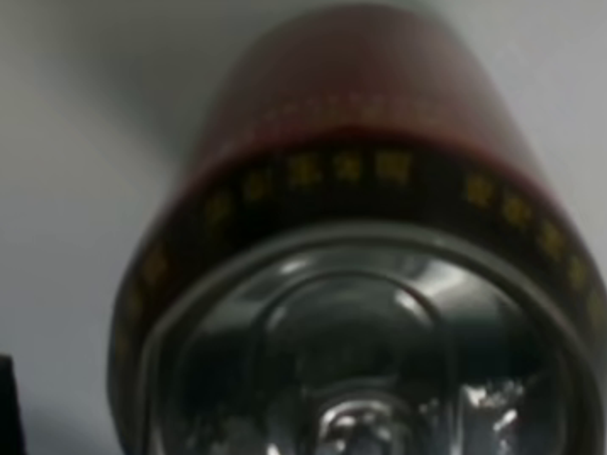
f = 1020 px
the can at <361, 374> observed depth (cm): 11
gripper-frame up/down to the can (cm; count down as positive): -1
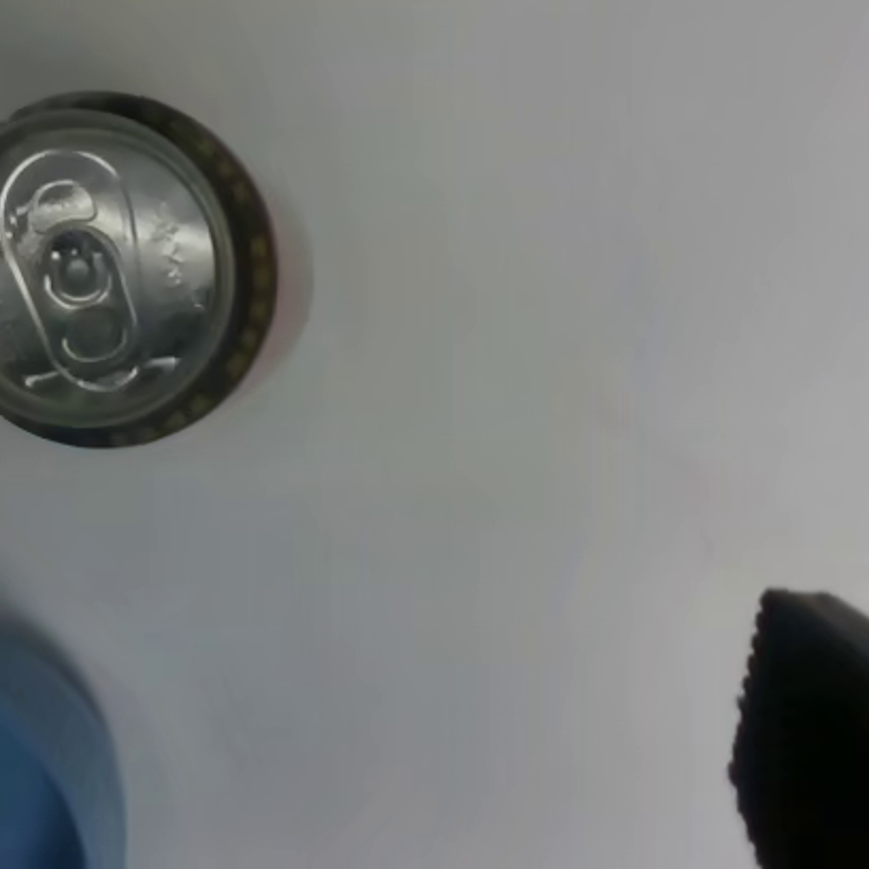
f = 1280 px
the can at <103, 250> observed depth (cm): 22
